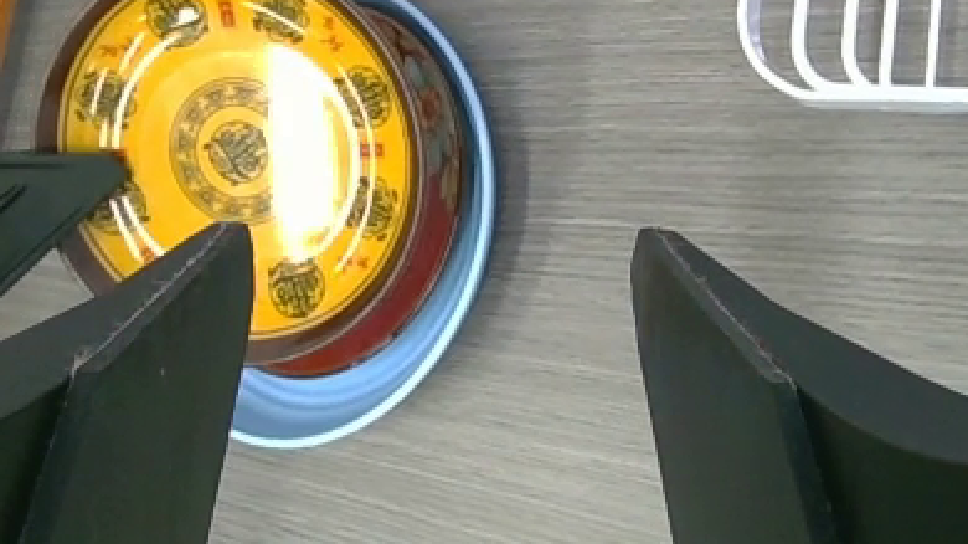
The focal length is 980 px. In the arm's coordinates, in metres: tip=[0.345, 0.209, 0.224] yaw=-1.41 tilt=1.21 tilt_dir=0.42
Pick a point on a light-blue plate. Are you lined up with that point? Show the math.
Light-blue plate: pixel (284, 411)
Where the gripper would land if lowered vertically: (799, 328)
Error right in the picture ~ -0.206 m
Error up in the picture ~ -0.028 m
Picture right, in the arm's axes = (cos(yaw), sin(yaw)) = (cos(-1.41), sin(-1.41)) = (0.160, -0.987)
Picture up, in the arm's axes = (-sin(yaw), cos(yaw)) = (0.987, 0.160)
Move = error right * picture right + error up * picture up = -0.206 * (0.160, -0.987) + (-0.028) * (0.987, 0.160) = (-0.061, 0.199) m
New position = tip + move = (0.345, 0.209) + (-0.061, 0.199) = (0.284, 0.408) m
Length of the move = sqrt((-0.061)**2 + 0.199**2) = 0.208 m
Lined up (within 0.02 m)? 0.208 >= 0.02, so no
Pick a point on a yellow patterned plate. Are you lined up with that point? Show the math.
Yellow patterned plate: pixel (244, 88)
Where the gripper would land if lowered vertically: (799, 328)
Error right in the picture ~ -0.168 m
Error up in the picture ~ 0.086 m
Picture right, in the arm's axes = (cos(yaw), sin(yaw)) = (cos(-1.41), sin(-1.41)) = (0.160, -0.987)
Picture up, in the arm's axes = (-sin(yaw), cos(yaw)) = (0.987, 0.160)
Move = error right * picture right + error up * picture up = -0.168 * (0.160, -0.987) + 0.086 * (0.987, 0.160) = (0.058, 0.180) m
New position = tip + move = (0.345, 0.209) + (0.058, 0.180) = (0.403, 0.389) m
Length of the move = sqrt(0.058**2 + 0.180**2) = 0.189 m
Lined up (within 0.02 m)? 0.189 >= 0.02, so no
